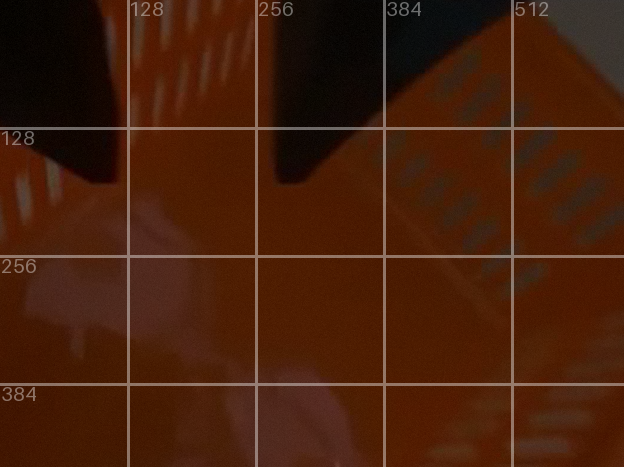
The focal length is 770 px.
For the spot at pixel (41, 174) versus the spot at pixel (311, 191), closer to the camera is the spot at pixel (41, 174).
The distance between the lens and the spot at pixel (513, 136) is 17.1 centimetres.
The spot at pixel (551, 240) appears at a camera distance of 17.6 centimetres.
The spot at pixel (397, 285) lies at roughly 18.4 centimetres from the camera.
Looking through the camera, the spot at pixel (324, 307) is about 17.3 centimetres away.
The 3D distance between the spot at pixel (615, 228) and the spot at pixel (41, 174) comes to 11.6 centimetres.
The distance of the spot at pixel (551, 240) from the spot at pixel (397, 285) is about 3.6 centimetres.
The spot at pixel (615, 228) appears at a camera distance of 16.5 centimetres.
